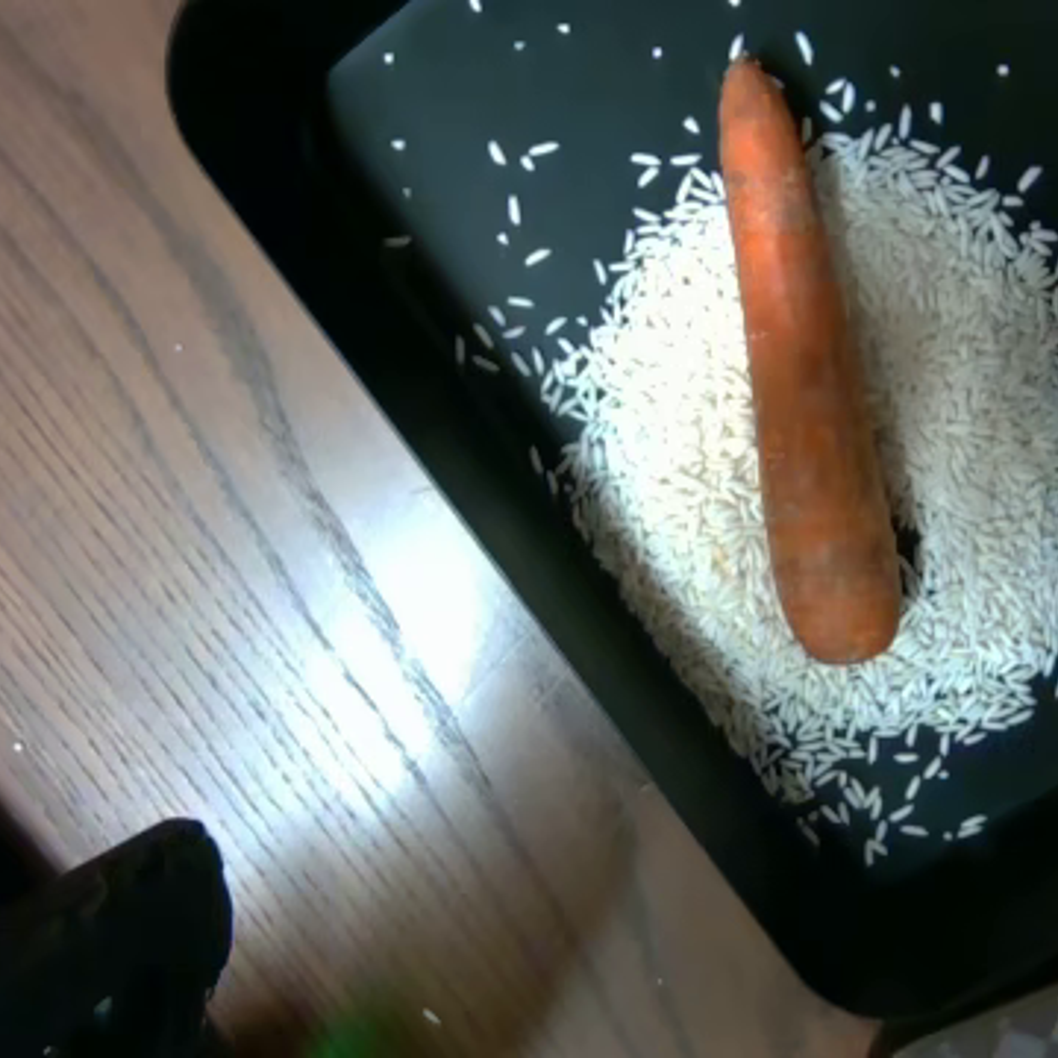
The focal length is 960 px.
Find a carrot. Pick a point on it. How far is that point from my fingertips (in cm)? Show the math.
Where the fingertips would meet: at (656, 868), depth ~ 9.5 cm
Carrot: at (824, 498), depth ~ 20.6 cm
Ahead = object depth - fingertip depth = 20.6 - 9.5 = 11.1 cm
Right of the fingertips ~ 3.5 cm
Down from the fingertips ~ -4.1 cm
Distance = sqrt(ahead**2 + right**2 + down**2) = sqrt(11.1**2 + 3.5**2 + (-4.1)**2) = 12.3 cm
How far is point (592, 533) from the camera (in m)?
0.239
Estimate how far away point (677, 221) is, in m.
0.223
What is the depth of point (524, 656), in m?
0.252
